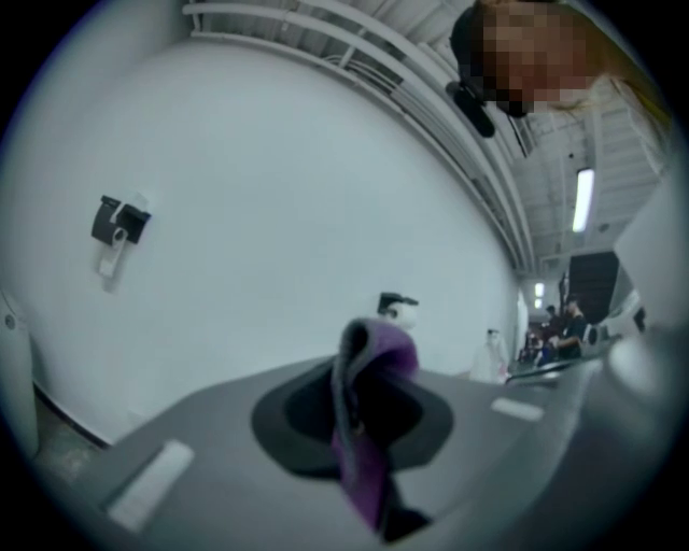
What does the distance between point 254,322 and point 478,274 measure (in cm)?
183.2

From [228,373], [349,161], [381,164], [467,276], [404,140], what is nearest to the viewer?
[228,373]

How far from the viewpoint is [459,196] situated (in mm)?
1294

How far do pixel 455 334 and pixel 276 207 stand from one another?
1363 mm

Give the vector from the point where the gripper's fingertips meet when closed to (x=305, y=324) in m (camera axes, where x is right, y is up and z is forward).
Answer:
(-0.148, -0.116, 0.434)

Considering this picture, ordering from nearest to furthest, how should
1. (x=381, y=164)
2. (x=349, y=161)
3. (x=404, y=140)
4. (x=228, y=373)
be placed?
(x=228, y=373), (x=349, y=161), (x=381, y=164), (x=404, y=140)

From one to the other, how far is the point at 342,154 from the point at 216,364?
0.996 meters

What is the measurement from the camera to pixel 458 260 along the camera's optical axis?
1.107 meters

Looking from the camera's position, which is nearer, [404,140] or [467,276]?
[404,140]

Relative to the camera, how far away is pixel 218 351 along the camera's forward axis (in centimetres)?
40.2

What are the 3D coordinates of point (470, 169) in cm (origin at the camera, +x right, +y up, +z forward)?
(130.1, 111.0, 124.3)

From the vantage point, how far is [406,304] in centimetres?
64.8

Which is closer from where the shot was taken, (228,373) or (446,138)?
(228,373)

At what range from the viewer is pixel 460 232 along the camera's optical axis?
3.882ft

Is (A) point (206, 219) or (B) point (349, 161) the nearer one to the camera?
(A) point (206, 219)

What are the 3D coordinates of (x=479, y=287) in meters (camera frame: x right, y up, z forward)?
(1.326, -0.115, 1.331)

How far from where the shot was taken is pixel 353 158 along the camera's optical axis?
703 millimetres

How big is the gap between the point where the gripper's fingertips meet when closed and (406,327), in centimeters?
59.7

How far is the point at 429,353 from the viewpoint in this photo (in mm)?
858

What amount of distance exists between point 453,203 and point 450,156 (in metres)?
0.553

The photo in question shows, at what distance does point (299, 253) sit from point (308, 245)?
0.043 meters

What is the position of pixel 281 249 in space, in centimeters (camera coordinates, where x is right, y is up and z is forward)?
(-21.7, 9.3, 52.5)

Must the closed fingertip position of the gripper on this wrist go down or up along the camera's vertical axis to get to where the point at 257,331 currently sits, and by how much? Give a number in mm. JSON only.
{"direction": "down", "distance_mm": 126}

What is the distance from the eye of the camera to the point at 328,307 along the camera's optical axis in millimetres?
590

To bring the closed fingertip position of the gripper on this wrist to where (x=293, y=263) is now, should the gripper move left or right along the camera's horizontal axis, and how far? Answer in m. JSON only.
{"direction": "left", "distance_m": 0.188}

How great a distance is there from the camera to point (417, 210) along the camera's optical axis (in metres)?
0.900

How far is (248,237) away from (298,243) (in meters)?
0.172
